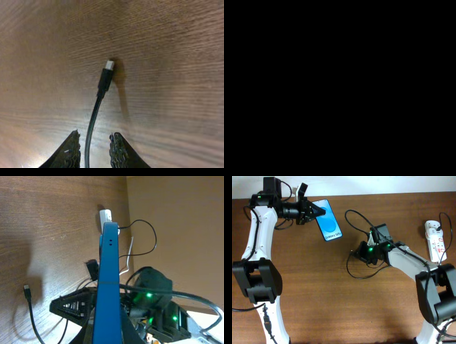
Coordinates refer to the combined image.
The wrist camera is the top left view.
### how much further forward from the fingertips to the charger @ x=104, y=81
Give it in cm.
about 4.4 cm

